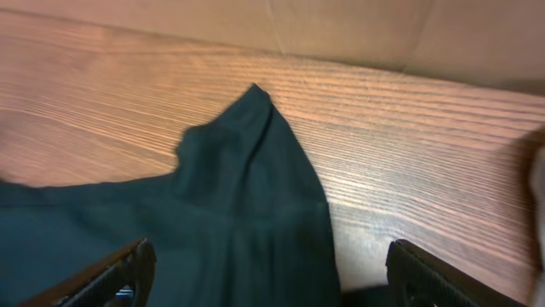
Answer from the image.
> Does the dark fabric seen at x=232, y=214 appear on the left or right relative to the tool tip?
left
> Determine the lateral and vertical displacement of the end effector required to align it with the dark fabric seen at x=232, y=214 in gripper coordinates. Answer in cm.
4.0 cm left, 10.6 cm down
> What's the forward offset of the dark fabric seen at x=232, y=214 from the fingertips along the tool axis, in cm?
16.1 cm
